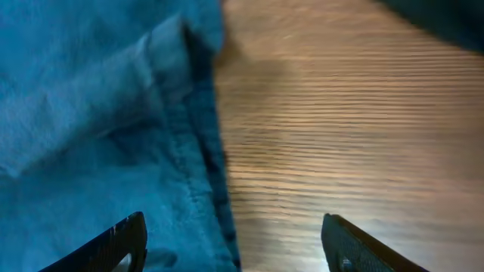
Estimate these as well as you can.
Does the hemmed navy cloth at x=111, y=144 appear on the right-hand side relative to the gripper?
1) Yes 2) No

2)

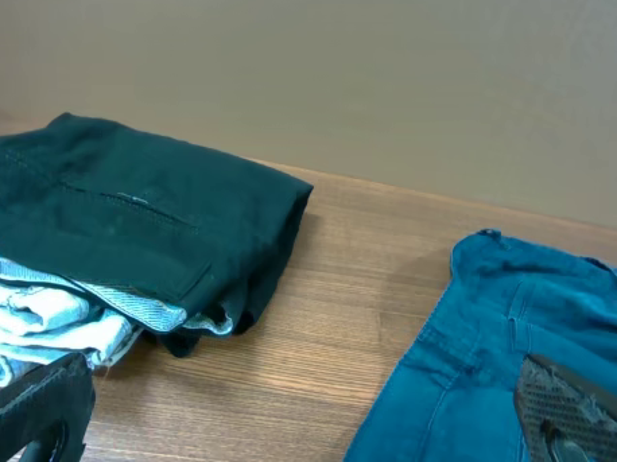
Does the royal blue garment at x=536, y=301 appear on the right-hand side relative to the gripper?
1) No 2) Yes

2)

